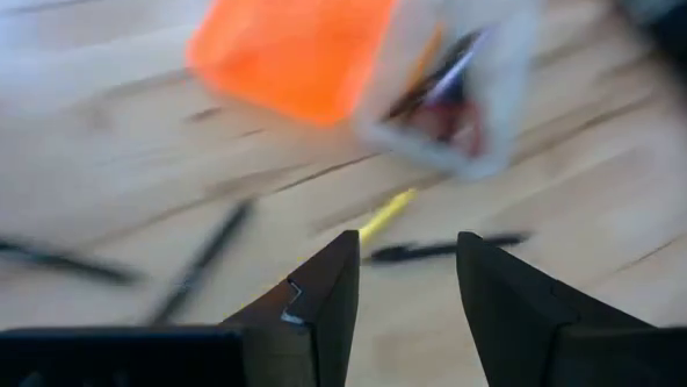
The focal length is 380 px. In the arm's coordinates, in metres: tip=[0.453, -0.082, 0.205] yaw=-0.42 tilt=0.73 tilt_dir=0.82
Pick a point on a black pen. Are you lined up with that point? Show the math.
Black pen: at (447, 248)
Spot straight below the gripper: (319, 287)
Gap right in the picture ≈ 0.101 m
Gap up in the picture ≈ 0.031 m
Picture right, in the arm's axes = (cos(yaw), sin(yaw)) = (cos(-0.42), sin(-0.42)) = (0.913, -0.408)
Picture up, in the arm's axes = (-sin(yaw), cos(yaw)) = (0.408, 0.913)
Move = gap right · picture right + gap up · picture up = 0.101 · (0.913, -0.408) + 0.031 · (0.408, 0.913) = (0.105, -0.013) m
Goal = tip + move = (0.453, -0.082) + (0.105, -0.013) = (0.558, -0.095) m
Length of the move = √(0.105² + (-0.013)²) = 0.106 m
Lined up (within 0.02 m)? 0.106 ≥ 0.02, so no
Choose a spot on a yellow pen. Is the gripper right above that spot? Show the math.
Yellow pen: at (387, 212)
Spot straight below the gripper: (319, 287)
Gap right in the picture ≈ 0.050 m
Gap up in the picture ≈ 0.057 m
Picture right, in the arm's axes = (cos(yaw), sin(yaw)) = (cos(-0.42), sin(-0.42)) = (0.913, -0.408)
Picture up, in the arm's axes = (-sin(yaw), cos(yaw)) = (0.408, 0.913)
Move = gap right · picture right + gap up · picture up = 0.050 · (0.913, -0.408) + 0.057 · (0.408, 0.913) = (0.069, 0.032) m
Goal = tip + move = (0.453, -0.082) + (0.069, 0.032) = (0.522, -0.050) m
Length of the move = √(0.069² + 0.032²) = 0.076 m
Lined up (within 0.02 m)? 0.076 ≥ 0.02, so no
